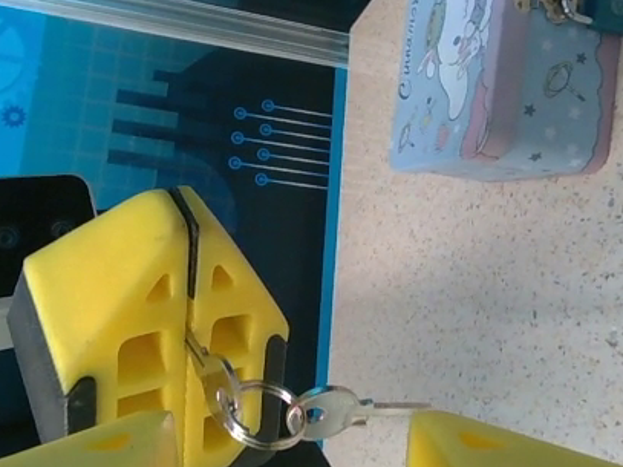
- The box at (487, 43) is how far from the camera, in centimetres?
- 31.8 cm.
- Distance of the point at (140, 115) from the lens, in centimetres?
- 80.4 cm.
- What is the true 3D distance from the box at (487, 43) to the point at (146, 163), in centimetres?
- 57.4 cm.
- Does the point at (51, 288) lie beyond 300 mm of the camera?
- No.
